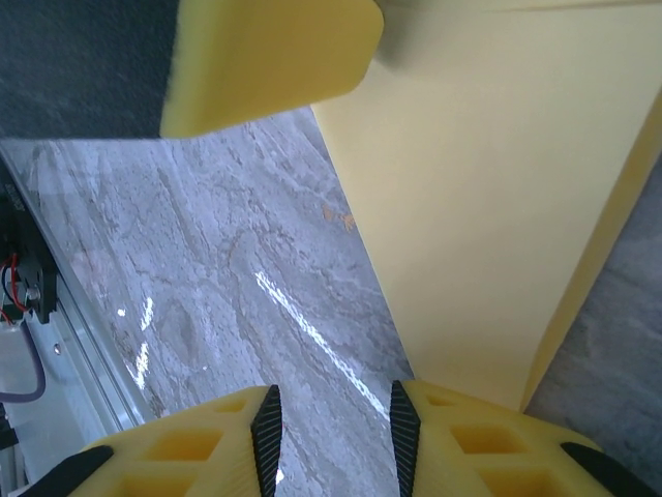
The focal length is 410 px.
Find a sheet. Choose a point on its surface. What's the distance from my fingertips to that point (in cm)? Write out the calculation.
Where the fingertips would meet: pixel (337, 402), depth ≈ 9.3 cm
Sheet: pixel (486, 208), depth ≈ 7.6 cm
Ahead = object depth - fingertip depth = 7.6 - 9.3 = -1.7 cm
Right of the fingertips ≈ 2.8 cm
Down from the fingertips ≈ -4.3 cm
Distance = √(ahead² + right² + down²) = √((-1.7)² + 2.8² + (-4.3)²) = 5.4 cm
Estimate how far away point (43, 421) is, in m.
0.469
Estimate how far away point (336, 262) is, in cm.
10.6
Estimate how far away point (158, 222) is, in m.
0.175
